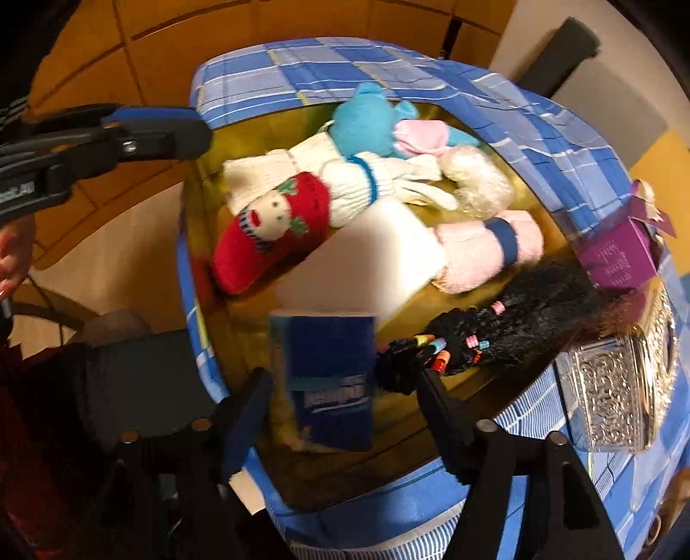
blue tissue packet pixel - (x=332, y=379)
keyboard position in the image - keyboard not found
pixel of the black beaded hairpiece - (x=509, y=328)
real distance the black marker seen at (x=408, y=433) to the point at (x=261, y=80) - not in frame
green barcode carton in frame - no
